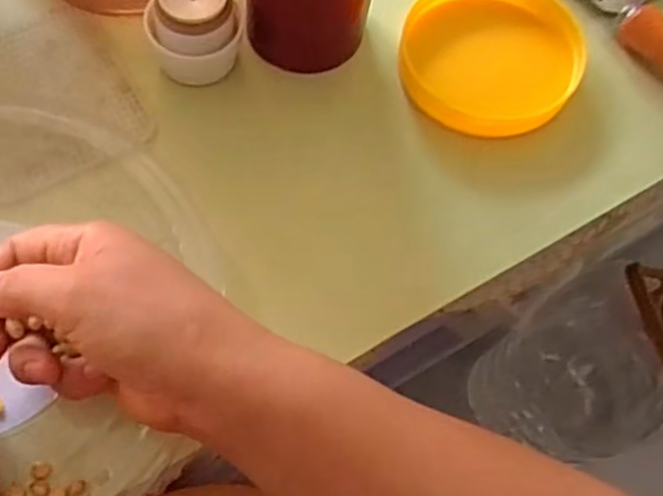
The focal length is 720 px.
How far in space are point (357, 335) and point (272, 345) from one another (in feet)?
0.322

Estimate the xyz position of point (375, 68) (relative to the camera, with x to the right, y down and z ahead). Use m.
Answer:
(0.024, -0.101, 0.415)

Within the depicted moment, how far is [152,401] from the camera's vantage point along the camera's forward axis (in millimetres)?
261

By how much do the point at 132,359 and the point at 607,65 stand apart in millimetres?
316

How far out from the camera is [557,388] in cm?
82.5

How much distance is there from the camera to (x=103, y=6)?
41.7 centimetres

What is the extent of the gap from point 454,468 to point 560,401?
0.606 metres

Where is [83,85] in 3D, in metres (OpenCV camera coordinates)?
(-0.139, -0.092, 0.393)

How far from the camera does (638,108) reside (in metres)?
0.412

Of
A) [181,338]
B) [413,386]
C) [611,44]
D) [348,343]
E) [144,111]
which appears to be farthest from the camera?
[413,386]

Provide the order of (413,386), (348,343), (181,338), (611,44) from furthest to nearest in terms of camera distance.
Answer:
(413,386)
(611,44)
(348,343)
(181,338)

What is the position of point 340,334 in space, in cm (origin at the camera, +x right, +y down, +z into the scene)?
(0.4, 4.2, 35.0)

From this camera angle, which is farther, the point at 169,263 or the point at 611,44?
the point at 611,44

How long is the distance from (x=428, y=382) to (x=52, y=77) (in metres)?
0.615

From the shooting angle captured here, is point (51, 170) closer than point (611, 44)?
Yes

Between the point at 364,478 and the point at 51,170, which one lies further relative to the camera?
the point at 51,170

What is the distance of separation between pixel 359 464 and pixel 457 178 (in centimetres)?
19.0

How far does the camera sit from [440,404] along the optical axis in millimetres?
870

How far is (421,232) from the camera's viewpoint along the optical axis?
37.4 centimetres

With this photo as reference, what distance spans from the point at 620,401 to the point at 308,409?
2.050ft

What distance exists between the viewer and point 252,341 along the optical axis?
0.842ft

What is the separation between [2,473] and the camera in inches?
11.98

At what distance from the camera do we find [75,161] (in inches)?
14.46
